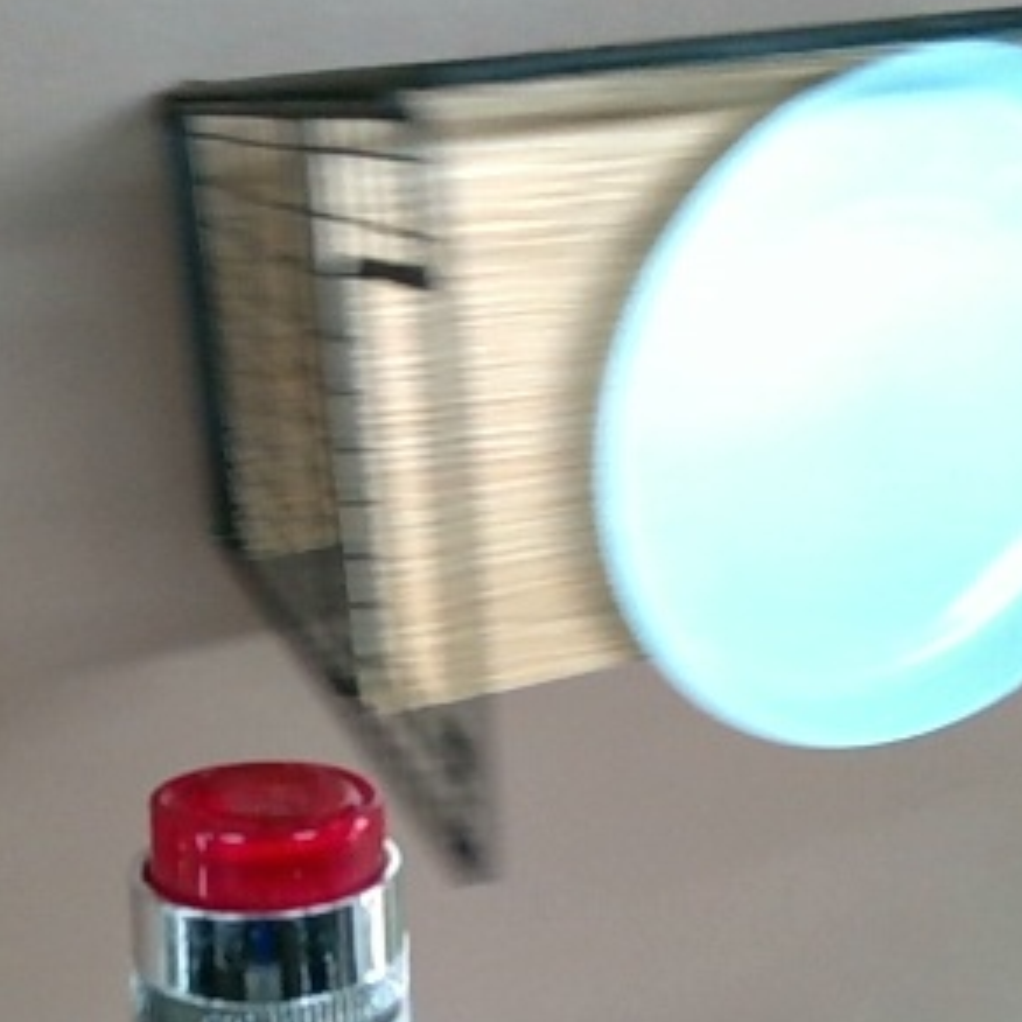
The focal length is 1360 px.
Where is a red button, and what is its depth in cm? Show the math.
Position in the image: (271, 831)
Edge pixels: (152, 838), (383, 838)
Apparent size = 383 - 152 = 231 px
Physical size ~ 2.2 cm
Distance = focal length * physical size / apparent size = 1360 * 2.2 / 231 = 13.0 cm
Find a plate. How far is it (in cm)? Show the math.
Position in the image: (908, 376)
Edge pixels: (787, 740), (1018, 46)
Apparent size = sqrt((1018 - 787)**2 + (740 - 46)**2) = 731 px
Physical size ~ 18.5 cm
Distance = focal length * physical size / apparent size = 1360 * 18.5 / 731 = 34.4 cm
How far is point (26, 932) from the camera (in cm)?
53.3
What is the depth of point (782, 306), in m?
0.344
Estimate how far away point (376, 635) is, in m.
0.343
